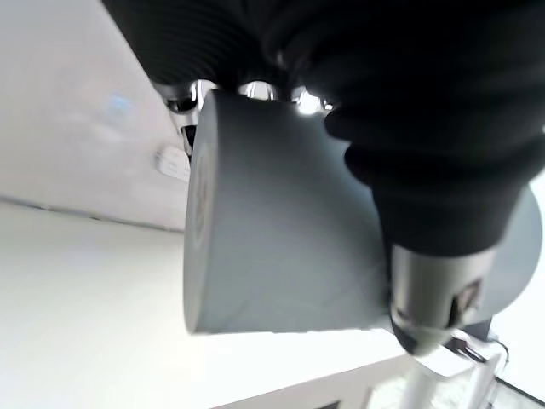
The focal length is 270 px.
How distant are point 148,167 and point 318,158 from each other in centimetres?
67.2

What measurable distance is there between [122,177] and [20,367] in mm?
513

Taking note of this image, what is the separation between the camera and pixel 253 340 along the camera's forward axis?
352 millimetres

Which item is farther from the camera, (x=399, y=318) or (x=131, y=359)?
(x=131, y=359)

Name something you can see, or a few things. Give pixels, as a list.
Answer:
- cup [281,231]

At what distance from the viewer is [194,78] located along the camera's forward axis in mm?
93

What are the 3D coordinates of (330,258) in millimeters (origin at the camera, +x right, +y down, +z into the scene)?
(17, 12, 86)

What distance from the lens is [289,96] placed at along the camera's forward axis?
0.102m

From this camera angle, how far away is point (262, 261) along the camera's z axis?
81 millimetres

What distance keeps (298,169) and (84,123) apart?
667mm

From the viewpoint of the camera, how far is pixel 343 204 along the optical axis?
86 millimetres

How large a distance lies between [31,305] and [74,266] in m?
0.127

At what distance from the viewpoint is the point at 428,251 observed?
0.209 ft

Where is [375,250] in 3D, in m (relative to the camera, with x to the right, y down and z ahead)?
(0.032, 0.010, 0.090)

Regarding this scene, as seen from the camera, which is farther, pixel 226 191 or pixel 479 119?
pixel 226 191

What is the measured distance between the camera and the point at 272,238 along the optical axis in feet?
0.263

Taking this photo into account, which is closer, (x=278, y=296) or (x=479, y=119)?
(x=479, y=119)

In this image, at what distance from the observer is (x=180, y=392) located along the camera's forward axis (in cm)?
22.7
